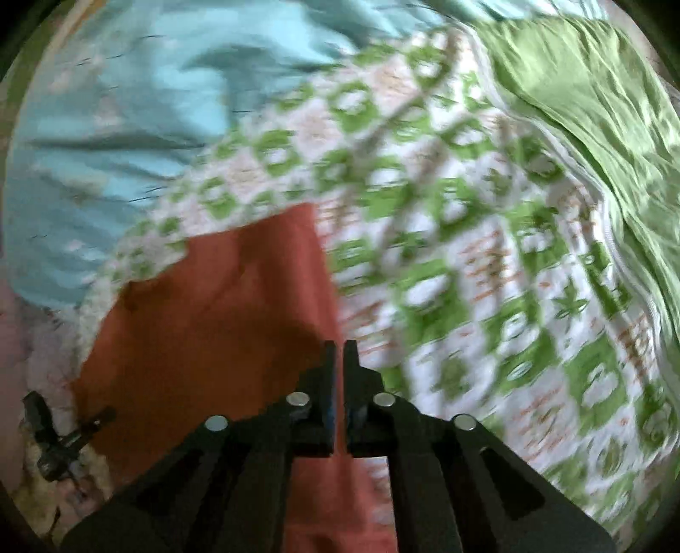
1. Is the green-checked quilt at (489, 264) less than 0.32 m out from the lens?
yes
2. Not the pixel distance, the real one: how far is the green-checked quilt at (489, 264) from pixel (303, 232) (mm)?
approximately 124 mm
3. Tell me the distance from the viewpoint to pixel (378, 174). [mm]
approximately 182 mm
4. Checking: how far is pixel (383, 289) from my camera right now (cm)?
approximately 15.8 cm
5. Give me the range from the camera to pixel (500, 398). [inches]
approximately 4.1 in
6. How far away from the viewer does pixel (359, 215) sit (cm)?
approximately 18.1 cm
